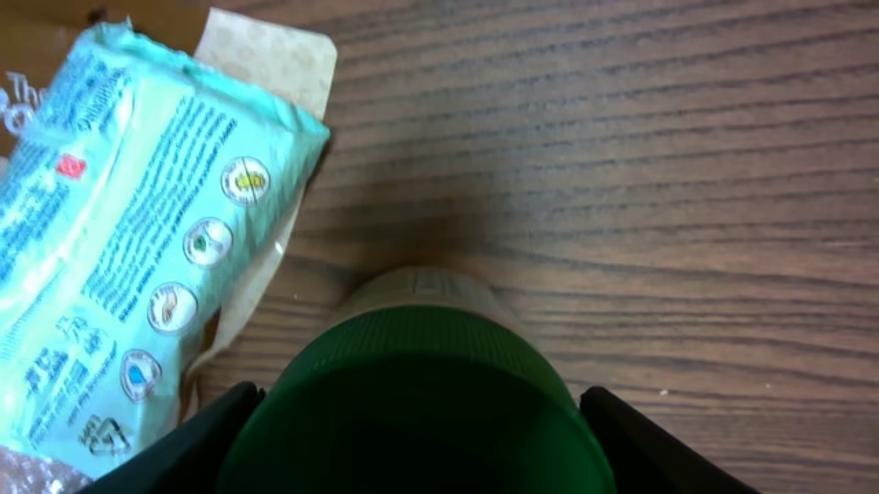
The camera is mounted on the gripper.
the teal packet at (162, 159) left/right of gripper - Left.
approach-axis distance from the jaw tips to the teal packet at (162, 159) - 4.5cm.
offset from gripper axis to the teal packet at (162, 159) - Left 7.3cm, then up 4.3cm.
